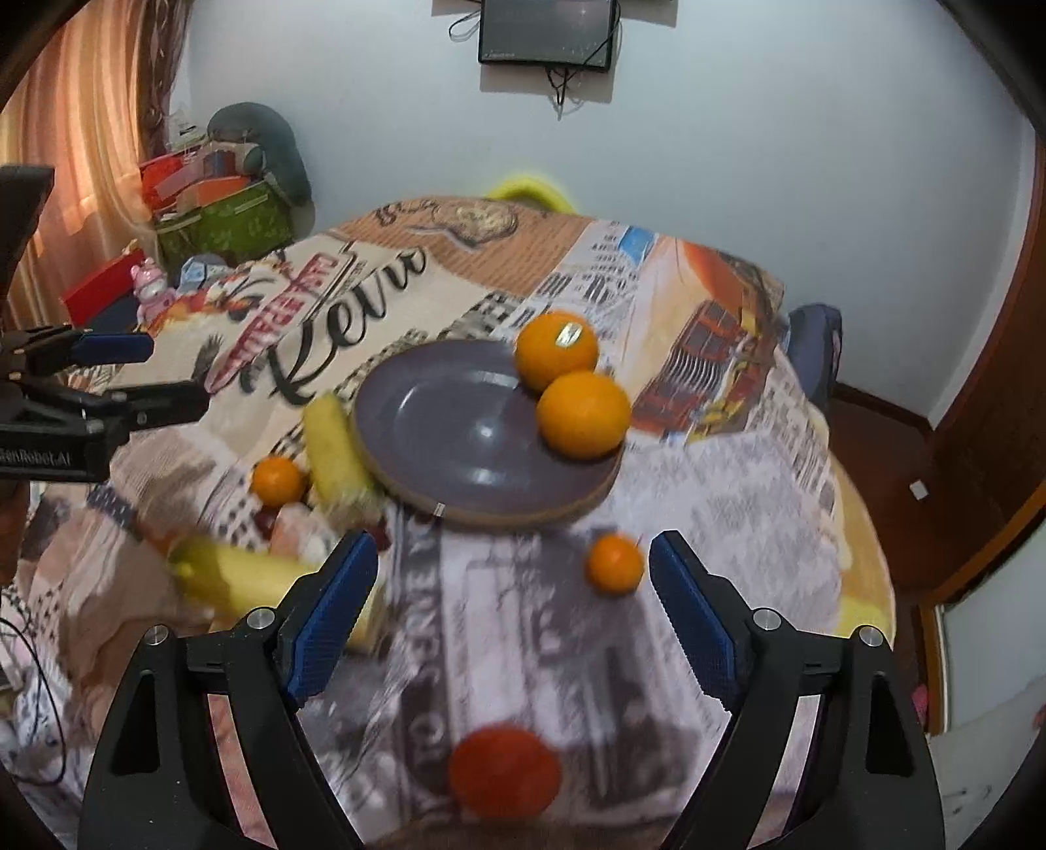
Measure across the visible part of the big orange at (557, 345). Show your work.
True span ≈ 6.7 cm
Opposite edges: (515, 364), (593, 331)
Span in the image = √((593 - 515)² + (364 - 331)²) = 85 px
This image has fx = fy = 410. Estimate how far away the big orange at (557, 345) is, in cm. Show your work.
Depth = focal length · true span / span in the image = 410 · 6.7 / 85 = 32.3 cm
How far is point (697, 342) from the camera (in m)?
0.390
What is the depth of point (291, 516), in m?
0.214
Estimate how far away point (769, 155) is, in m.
0.851
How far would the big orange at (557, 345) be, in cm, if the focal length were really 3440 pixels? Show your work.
Depth = focal length · true span / span in the image = 3440 · 6.7 / 85 = 271.2 cm
